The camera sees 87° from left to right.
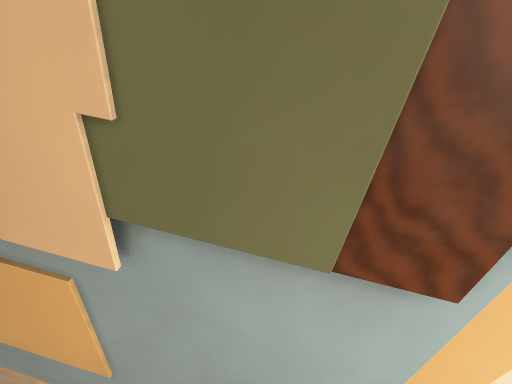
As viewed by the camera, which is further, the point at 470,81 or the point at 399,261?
the point at 399,261

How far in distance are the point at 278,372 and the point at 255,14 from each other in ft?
1.938

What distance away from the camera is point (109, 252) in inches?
14.81

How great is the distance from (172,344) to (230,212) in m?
0.424

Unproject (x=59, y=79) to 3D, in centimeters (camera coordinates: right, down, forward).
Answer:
(-18.0, -10.3, 24.7)

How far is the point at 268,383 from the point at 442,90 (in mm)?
613

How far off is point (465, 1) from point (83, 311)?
725mm

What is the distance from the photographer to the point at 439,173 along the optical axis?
22.9 centimetres

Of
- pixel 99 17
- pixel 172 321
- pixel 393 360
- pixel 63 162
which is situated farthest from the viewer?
pixel 172 321

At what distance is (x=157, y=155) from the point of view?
0.911 ft

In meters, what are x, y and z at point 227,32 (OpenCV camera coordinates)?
(-0.021, -0.120, 0.203)

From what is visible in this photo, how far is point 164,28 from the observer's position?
211mm

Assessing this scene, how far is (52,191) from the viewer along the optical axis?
0.333 metres

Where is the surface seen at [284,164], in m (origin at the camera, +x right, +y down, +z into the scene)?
(0.027, -0.026, 0.252)

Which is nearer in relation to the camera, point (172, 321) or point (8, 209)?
point (8, 209)

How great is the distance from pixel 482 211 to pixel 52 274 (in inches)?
25.80

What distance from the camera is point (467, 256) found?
26.8 cm

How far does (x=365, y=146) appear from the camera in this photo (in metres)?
0.226

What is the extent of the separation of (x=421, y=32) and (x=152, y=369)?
2.663 ft

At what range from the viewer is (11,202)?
1.190 ft

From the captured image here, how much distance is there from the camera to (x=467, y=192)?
23.3 centimetres

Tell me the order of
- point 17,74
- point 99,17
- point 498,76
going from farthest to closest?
point 17,74
point 99,17
point 498,76
